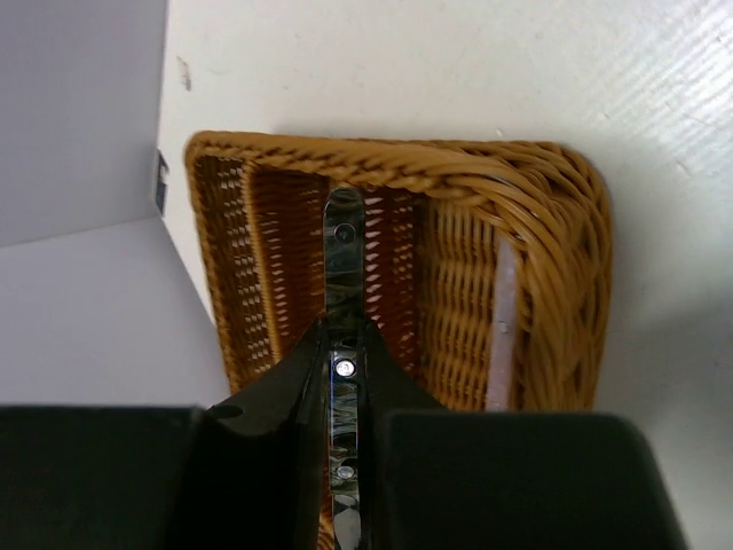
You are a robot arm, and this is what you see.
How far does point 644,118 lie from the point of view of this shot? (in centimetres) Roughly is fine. I'd say 15 centimetres.
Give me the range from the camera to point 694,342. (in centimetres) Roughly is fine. Roughly 16 centimetres.
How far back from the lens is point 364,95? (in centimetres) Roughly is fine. Roughly 26 centimetres from the viewpoint.
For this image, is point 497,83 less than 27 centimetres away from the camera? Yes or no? yes
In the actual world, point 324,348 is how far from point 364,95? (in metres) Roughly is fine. The distance is about 0.19 metres.
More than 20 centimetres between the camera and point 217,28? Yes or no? yes
